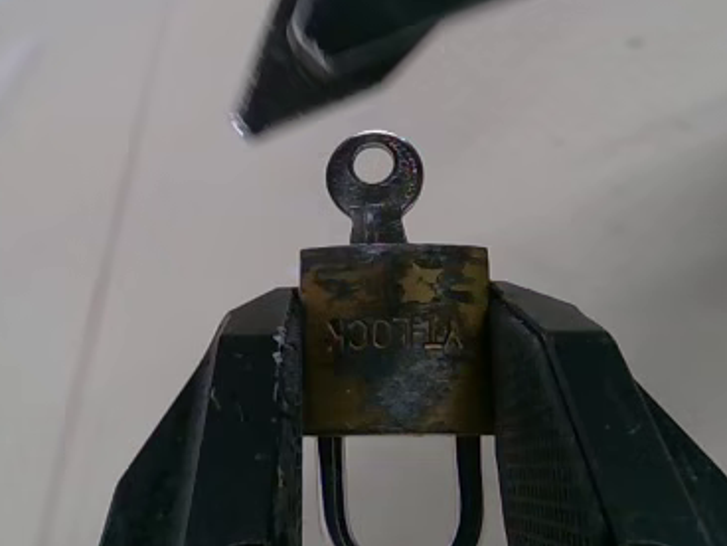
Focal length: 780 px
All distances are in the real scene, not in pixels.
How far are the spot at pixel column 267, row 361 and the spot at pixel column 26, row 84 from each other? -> Approx. 0.512 meters
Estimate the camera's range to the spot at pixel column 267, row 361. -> Approx. 0.075 meters
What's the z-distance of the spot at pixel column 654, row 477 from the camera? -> Approx. 0.064 meters
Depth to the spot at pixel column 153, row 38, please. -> Approx. 0.472 meters
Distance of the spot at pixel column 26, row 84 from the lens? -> Approx. 0.516 meters
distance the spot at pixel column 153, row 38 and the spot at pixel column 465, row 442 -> Approx. 0.431 meters
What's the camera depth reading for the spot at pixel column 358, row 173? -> Approx. 0.108 meters
